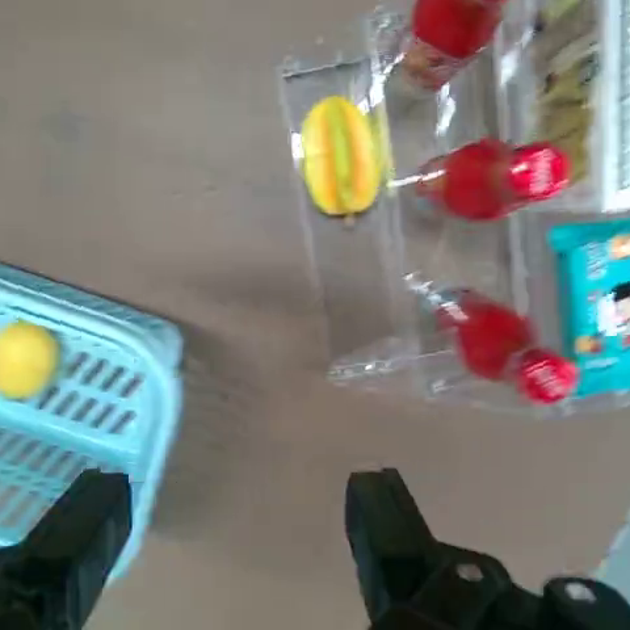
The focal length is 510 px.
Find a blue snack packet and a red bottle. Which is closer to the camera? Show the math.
Blue snack packet: at (601, 256), depth ≈ 32.3 cm
Red bottle: at (449, 29), depth ≈ 28.9 cm
Depths: 28.9 < 32.3
Closer: red bottle
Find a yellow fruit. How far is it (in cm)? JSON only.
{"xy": [24, 348], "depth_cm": 50.0}
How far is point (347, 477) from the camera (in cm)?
56.6
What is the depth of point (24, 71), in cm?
49.8
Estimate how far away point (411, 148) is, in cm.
49.1
